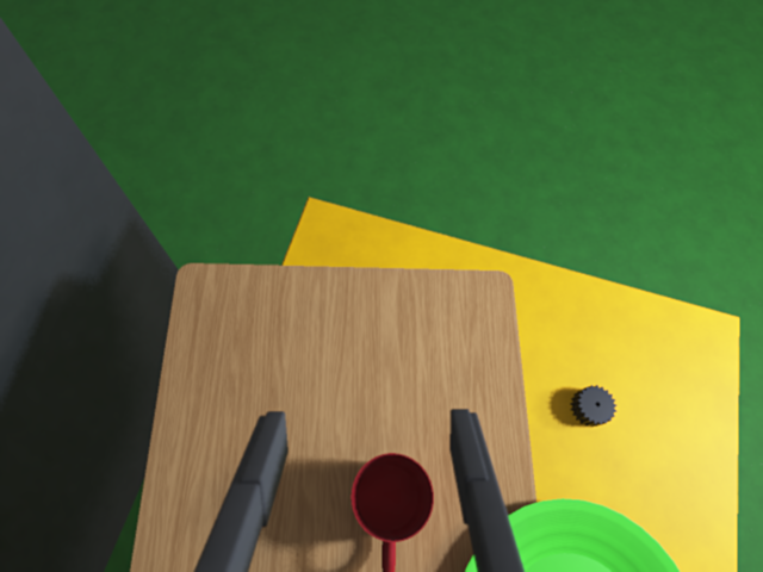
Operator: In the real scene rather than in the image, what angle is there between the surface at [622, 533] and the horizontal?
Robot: 18 degrees
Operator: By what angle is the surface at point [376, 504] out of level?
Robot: 0 degrees
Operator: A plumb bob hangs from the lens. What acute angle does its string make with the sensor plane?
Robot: 67 degrees
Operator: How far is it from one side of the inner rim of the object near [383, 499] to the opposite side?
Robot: 7.2 centimetres
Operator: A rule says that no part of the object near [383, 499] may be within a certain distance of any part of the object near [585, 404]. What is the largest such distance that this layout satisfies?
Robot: 18.5 centimetres
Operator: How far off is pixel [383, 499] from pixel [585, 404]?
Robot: 23.5 centimetres
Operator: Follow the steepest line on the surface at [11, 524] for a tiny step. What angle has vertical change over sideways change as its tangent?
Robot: 90 degrees
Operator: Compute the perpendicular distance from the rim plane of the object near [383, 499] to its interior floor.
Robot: 6.3 centimetres
